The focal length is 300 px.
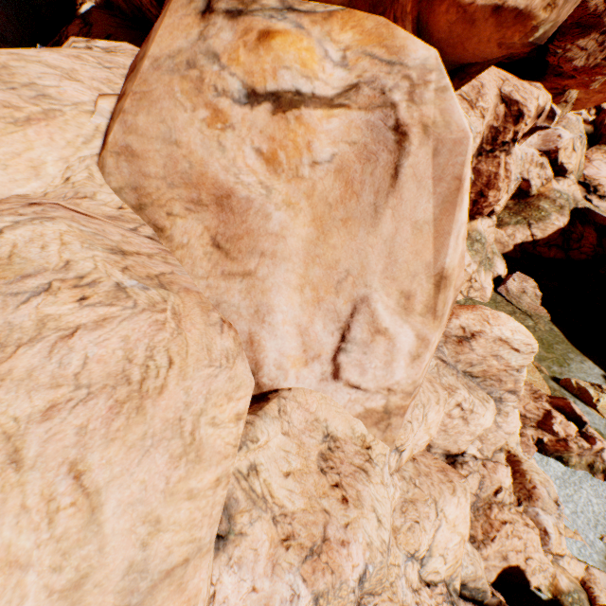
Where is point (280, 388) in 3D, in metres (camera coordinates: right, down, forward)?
(-0.30, 1.14, 4.02)

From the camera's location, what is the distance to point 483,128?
47.6ft

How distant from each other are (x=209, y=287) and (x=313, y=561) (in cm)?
327

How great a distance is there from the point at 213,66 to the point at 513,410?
11.8m

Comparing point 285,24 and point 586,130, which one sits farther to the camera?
point 586,130

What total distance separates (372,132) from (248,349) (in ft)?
10.3

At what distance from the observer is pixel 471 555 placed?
18.0ft

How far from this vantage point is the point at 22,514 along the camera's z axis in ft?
5.75

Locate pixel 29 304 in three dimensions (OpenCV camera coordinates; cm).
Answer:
(-228, 1, 253)

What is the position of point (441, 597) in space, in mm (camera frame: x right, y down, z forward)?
(2042, 4329, 4461)

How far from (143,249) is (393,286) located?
3.23m

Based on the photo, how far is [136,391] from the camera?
234 centimetres

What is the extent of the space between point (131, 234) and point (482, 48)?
10.6 metres

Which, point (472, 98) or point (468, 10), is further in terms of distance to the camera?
point (472, 98)

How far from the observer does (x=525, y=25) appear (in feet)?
25.4

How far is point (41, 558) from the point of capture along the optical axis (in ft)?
5.53

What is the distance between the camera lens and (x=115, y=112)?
4922mm

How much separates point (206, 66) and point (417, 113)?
2.88 m

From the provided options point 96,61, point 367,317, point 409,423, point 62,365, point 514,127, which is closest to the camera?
point 62,365

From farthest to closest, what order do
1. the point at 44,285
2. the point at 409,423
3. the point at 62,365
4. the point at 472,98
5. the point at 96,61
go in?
1. the point at 472,98
2. the point at 96,61
3. the point at 409,423
4. the point at 44,285
5. the point at 62,365

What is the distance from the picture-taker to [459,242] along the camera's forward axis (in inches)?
142

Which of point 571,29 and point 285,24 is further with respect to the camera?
point 571,29

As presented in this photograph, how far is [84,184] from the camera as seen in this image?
4.43 m
